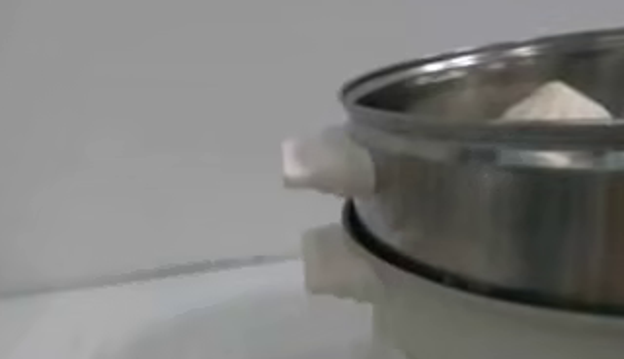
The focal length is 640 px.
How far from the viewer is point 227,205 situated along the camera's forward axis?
70.0cm

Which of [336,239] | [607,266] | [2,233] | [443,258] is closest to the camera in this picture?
[607,266]

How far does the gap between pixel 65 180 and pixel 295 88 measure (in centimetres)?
26.5

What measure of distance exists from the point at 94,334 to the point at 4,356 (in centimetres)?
8.5

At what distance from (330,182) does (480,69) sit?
187 millimetres

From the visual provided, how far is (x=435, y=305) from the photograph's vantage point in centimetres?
30.0

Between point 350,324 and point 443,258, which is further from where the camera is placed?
point 350,324

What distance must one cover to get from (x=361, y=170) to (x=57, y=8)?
17.53 inches

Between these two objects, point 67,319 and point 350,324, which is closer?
point 350,324

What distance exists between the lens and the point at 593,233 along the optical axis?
0.244 metres

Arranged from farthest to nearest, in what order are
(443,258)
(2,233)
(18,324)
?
(2,233)
(18,324)
(443,258)

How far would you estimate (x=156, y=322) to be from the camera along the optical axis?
0.593 m

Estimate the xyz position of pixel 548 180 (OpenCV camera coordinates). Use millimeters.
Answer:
(84, 1, 246)

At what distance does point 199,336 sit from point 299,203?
0.206 m

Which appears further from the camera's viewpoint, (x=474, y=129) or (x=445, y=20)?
(x=445, y=20)

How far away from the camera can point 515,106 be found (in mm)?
440

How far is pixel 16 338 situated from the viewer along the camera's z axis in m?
0.584

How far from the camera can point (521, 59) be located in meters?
0.466

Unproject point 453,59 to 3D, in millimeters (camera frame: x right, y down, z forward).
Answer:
(93, -80, 461)

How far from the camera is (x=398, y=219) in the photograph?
313mm

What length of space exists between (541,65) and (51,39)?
17.87 inches

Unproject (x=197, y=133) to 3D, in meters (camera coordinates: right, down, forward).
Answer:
(-0.122, -0.048, 0.677)

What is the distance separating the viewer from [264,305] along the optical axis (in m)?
0.611
